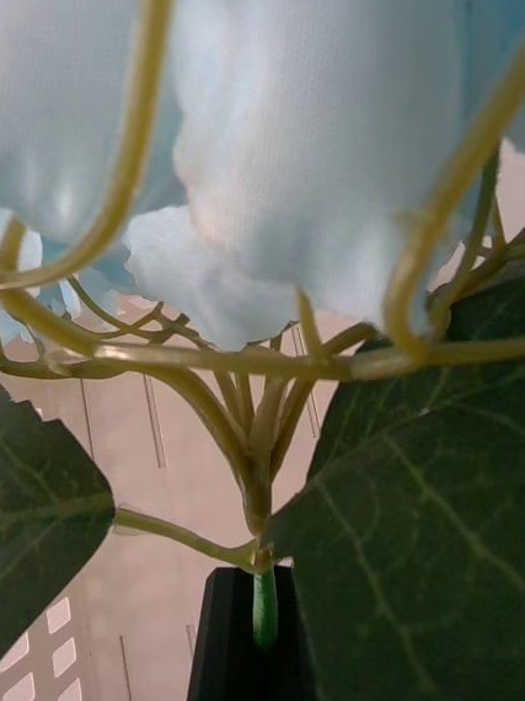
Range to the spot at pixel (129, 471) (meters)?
0.339
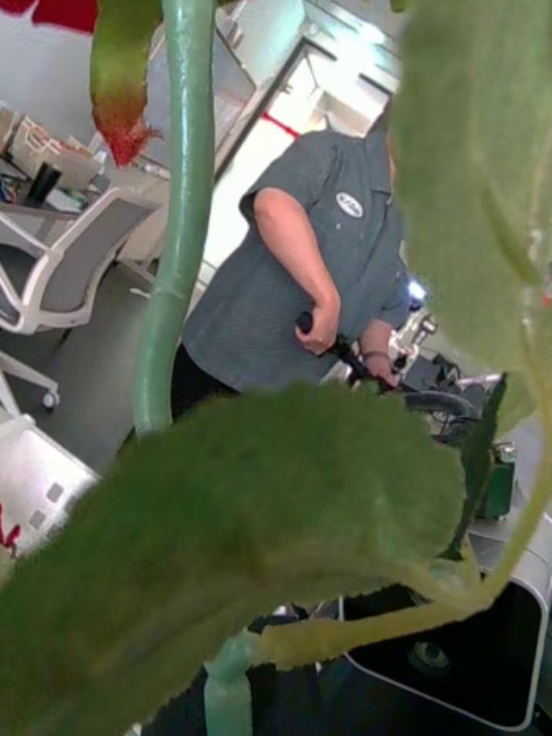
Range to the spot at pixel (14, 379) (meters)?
2.537
